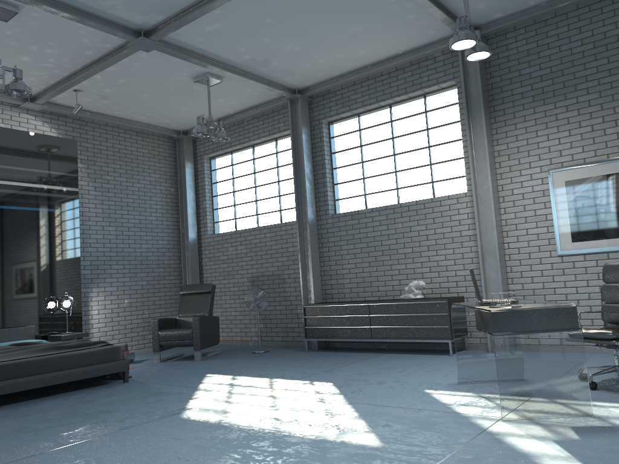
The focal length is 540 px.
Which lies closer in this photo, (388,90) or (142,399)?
(142,399)

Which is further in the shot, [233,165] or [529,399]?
[233,165]

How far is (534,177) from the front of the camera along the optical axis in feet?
20.9

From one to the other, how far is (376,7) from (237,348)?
18.3ft

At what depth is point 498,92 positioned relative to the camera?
668cm

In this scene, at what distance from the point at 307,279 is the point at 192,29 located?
12.7 feet

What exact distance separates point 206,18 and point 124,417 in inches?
167

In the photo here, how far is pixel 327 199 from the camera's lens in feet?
27.1

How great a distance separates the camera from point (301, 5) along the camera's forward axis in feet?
19.2

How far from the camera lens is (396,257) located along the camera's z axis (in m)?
7.49

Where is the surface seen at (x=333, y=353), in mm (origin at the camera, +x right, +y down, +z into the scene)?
(339, 1677, 7418)

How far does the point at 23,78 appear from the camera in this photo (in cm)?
725

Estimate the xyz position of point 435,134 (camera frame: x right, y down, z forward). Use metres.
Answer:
(1.74, -1.35, 7.40)

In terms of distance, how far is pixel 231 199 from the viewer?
9.87 meters

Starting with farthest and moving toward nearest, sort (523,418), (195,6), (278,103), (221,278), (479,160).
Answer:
(221,278), (278,103), (479,160), (195,6), (523,418)

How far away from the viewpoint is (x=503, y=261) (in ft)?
21.1

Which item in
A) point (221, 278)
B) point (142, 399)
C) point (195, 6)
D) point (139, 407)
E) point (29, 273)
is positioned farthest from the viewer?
point (221, 278)

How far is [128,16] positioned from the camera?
583cm

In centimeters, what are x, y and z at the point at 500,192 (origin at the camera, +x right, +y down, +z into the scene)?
(236, -49, 663)

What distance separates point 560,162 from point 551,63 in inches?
46.6

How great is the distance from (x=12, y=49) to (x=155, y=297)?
4610mm

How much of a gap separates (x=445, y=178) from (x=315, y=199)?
2.09 meters

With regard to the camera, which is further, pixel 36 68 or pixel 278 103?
pixel 278 103
